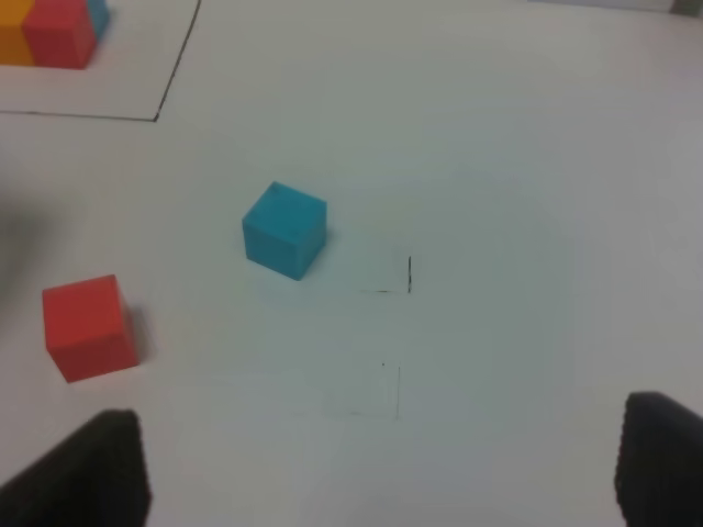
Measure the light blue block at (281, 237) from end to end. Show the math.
True span ≈ 5.5 cm
Edges: (268, 268), (302, 192)
Span in pixels = sqrt((302 - 268)^2 + (268 - 192)^2) = 83 px
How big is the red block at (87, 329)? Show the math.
True span ≈ 5.5 cm
Edges: (77, 282), (98, 375)
Span in pixels = sqrt((98 - 77)^2 + (375 - 282)^2) = 95 px
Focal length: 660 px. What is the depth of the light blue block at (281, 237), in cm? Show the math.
Distance from the camera = focal length * true span / span in pixels = 660 * 5.5 / 83 = 43.7 cm
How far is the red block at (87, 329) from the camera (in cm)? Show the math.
Distance from the camera = focal length * true span / span in pixels = 660 * 5.5 / 95 = 38.2 cm
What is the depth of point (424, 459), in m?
0.366
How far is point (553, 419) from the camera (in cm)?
38.3
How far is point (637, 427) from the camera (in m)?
0.113
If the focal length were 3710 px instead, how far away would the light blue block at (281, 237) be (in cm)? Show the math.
Distance from the camera = focal length * true span / span in pixels = 3710 * 5.5 / 83 = 245.8 cm
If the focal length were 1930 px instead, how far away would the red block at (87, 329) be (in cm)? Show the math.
Distance from the camera = focal length * true span / span in pixels = 1930 * 5.5 / 95 = 111.7 cm
